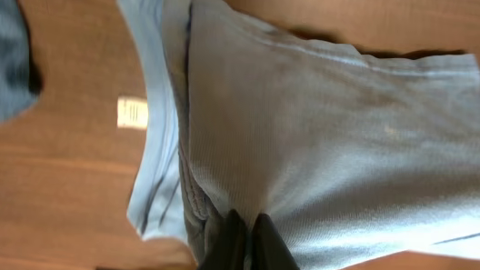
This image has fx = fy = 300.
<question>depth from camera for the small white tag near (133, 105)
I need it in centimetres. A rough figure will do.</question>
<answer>approximately 23 cm</answer>
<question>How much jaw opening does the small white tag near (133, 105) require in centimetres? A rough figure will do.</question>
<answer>approximately 2 cm</answer>
